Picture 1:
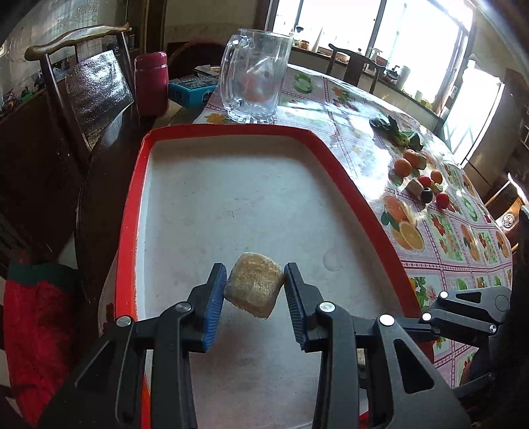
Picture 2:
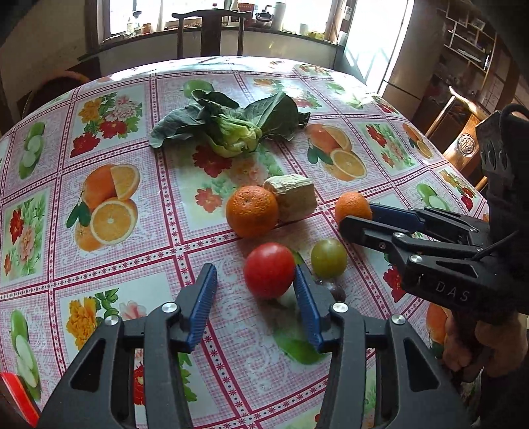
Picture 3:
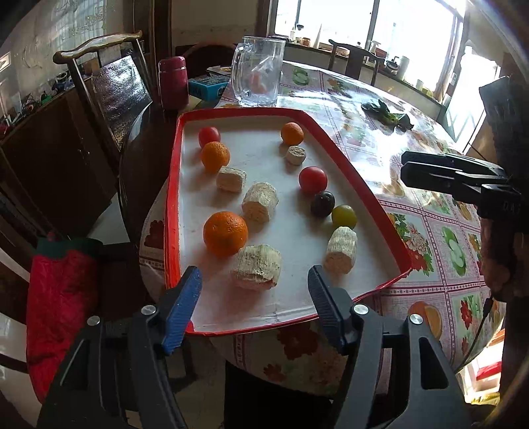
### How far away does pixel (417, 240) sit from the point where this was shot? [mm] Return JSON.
{"estimate_mm": 199}

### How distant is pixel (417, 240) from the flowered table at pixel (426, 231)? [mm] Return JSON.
{"estimate_mm": 37}

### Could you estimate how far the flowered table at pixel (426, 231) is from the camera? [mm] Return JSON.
{"estimate_mm": 210}

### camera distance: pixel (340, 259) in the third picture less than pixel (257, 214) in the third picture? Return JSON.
{"estimate": true}

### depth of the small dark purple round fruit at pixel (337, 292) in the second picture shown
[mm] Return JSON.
{"estimate_mm": 111}

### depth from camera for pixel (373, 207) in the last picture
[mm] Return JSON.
{"estimate_mm": 196}

